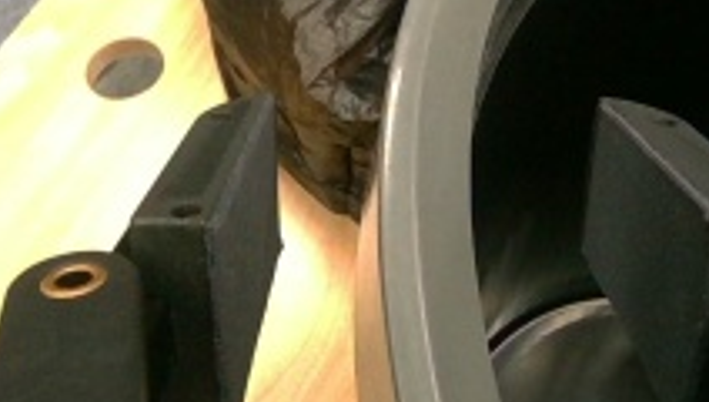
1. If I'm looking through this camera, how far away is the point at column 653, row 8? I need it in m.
~0.18 metres.
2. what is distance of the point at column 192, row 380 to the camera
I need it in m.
~0.08 metres.
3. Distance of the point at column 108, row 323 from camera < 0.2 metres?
Yes.
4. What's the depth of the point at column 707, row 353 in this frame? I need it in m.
~0.08 metres.
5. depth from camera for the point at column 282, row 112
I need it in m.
~0.37 metres.
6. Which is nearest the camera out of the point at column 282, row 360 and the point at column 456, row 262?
The point at column 456, row 262.
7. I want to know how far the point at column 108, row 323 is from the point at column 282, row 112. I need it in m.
~0.31 metres.
